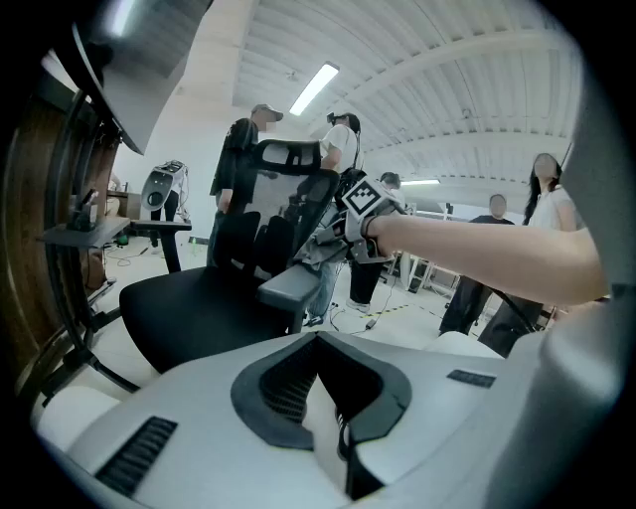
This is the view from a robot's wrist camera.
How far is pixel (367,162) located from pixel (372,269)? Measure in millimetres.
They're about 3709 millimetres apart.
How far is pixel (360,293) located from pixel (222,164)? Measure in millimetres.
They're about 1718 millimetres apart.
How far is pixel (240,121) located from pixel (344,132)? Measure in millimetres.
They're about 706 millimetres apart.
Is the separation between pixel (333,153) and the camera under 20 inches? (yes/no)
no
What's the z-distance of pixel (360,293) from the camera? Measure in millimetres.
1632 millimetres or so.
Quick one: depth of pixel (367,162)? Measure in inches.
Roughly 149.4 inches from the viewpoint.
